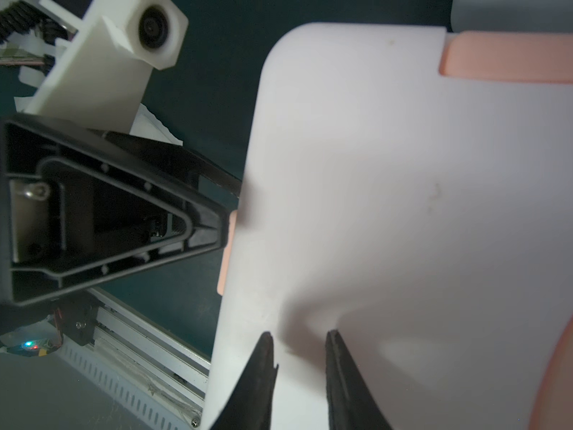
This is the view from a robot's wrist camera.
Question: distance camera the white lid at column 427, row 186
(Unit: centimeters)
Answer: Depth: 8.2 cm.

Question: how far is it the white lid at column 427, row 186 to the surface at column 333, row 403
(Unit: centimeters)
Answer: Close to 6.9 cm.

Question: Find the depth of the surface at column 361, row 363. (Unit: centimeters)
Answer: The depth is 9.1 cm.

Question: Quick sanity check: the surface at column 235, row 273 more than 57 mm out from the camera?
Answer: yes

